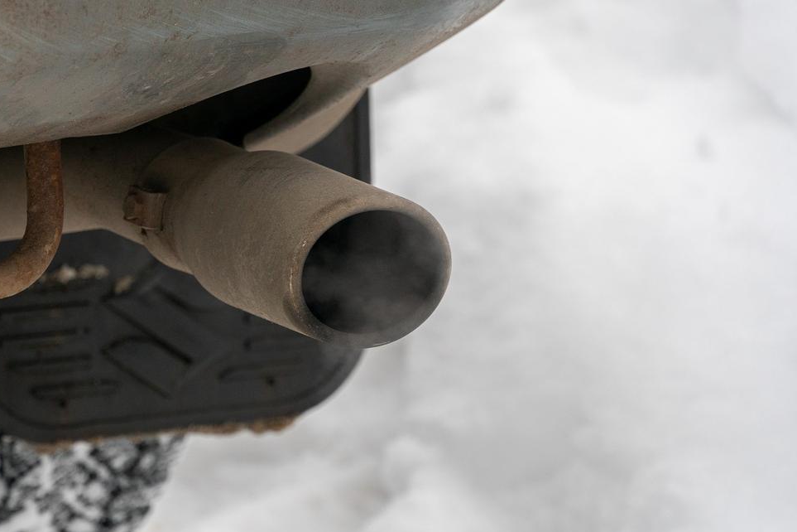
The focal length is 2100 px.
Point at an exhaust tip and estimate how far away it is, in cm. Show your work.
Pixel: (376, 276)
Edge pixels: (309, 317), (444, 234)
Size in the image = sqrt((444 - 309)^2 + (317 - 234)^2) = 158 px
True size ≈ 5.9 cm
Distance from the camera = focal length * true size / size in the image = 2100 * 5.9 / 158 = 78.4 cm
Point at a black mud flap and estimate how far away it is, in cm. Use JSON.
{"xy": [141, 341], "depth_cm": 119.8}
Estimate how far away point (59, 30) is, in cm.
72.0
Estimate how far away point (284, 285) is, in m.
0.74
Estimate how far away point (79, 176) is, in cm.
89.1
